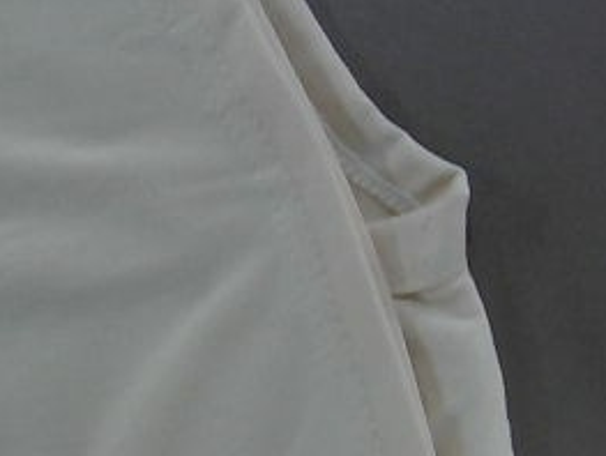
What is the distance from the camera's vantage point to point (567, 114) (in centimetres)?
24.9

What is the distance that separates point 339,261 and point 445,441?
48 millimetres

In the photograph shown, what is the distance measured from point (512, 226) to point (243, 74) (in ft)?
0.239

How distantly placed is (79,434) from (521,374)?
0.105m

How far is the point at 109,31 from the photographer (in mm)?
260

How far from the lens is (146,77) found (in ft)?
0.846

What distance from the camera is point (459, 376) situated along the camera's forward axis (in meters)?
0.243

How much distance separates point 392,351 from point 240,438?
0.134ft

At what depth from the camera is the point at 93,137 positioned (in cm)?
25.5

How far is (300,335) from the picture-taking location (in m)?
0.248

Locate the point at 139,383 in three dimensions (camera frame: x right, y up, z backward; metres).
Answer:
(-0.039, -0.037, -0.248)

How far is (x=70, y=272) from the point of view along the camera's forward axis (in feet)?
0.826

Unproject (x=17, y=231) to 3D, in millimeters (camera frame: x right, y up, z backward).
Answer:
(-68, -1, -254)

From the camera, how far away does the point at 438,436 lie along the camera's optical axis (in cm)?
24.2

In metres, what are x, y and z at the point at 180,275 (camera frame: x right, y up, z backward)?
(-0.029, -0.011, -0.250)

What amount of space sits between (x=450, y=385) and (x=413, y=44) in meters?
0.080

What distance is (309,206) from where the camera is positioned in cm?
25.1

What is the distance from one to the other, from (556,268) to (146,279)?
0.313 feet
